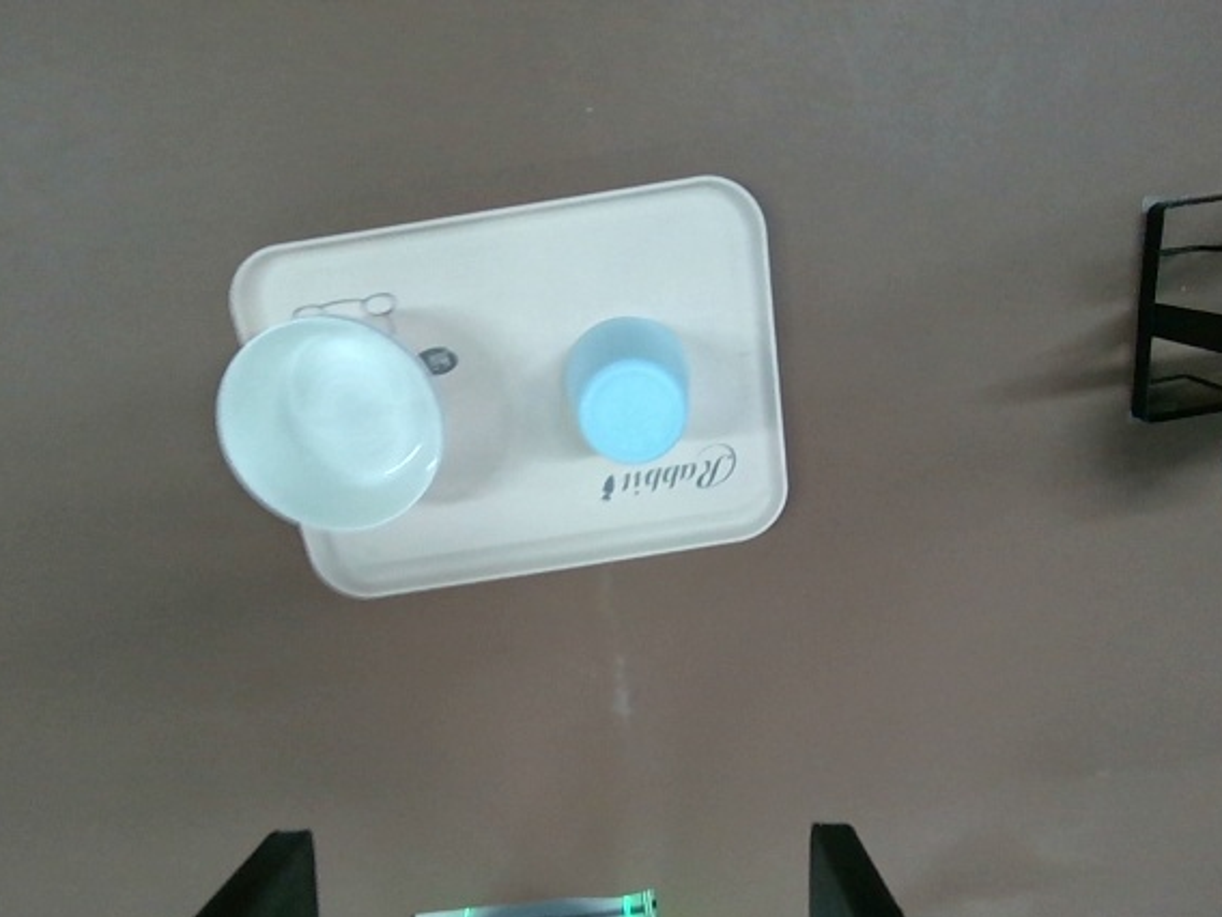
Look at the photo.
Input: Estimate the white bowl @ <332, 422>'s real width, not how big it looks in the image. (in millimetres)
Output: 120 millimetres or so.
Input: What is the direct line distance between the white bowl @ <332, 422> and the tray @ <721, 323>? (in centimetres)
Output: Roughly 23.7 centimetres.
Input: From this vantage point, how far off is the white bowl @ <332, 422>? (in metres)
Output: Close to 0.491 metres.
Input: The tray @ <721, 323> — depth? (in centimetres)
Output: Estimated at 49.5 centimetres.
